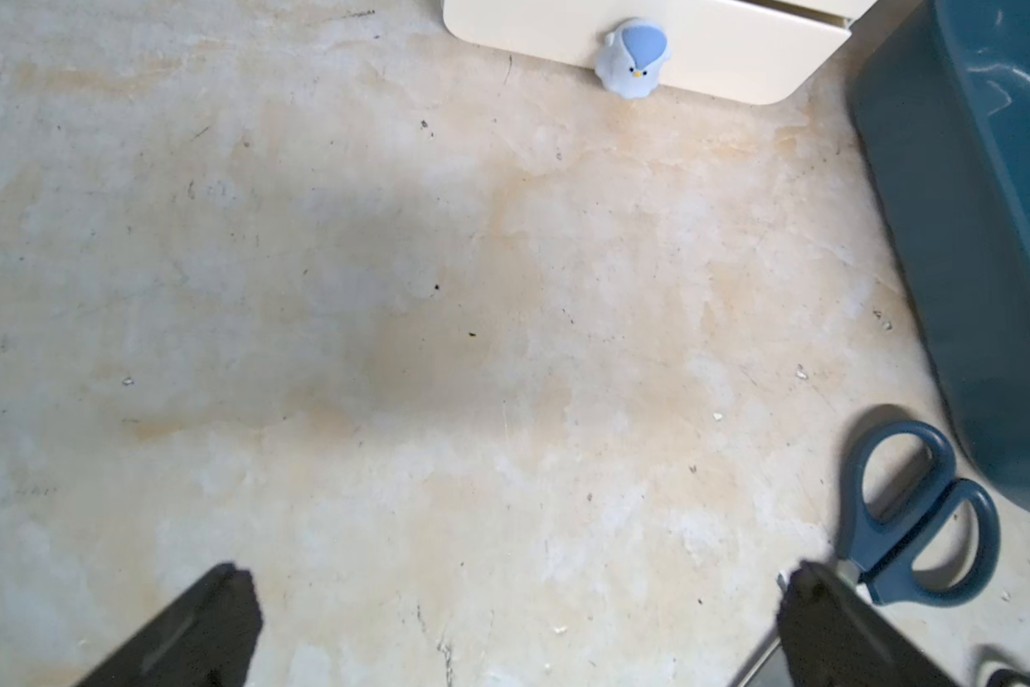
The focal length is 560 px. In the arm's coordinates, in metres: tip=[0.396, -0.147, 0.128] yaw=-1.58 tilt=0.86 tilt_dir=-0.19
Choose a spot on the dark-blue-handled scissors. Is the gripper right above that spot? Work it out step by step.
Dark-blue-handled scissors: at (877, 546)
Where the gripper would land: (466, 548)
Offset right in the picture ~ 0.160 m
Offset up in the picture ~ -0.002 m
Picture right, in the arm's axes = (cos(yaw), sin(yaw)) = (cos(-1.58), sin(-1.58)) = (-0.009, -1.000)
Picture up, in the arm's axes = (-sin(yaw), cos(yaw)) = (1.000, -0.009)
Move = offset right * picture right + offset up * picture up = 0.160 * (-0.009, -1.000) + (-0.002) * (1.000, -0.009) = (-0.003, -0.160) m
Target = tip + move = (0.396, -0.147) + (-0.003, -0.160) = (0.393, -0.307) m
Distance to move = sqrt((-0.003)**2 + (-0.160)**2) = 0.160 m
Lined up (within 0.02 m)? 0.160 >= 0.02, so no
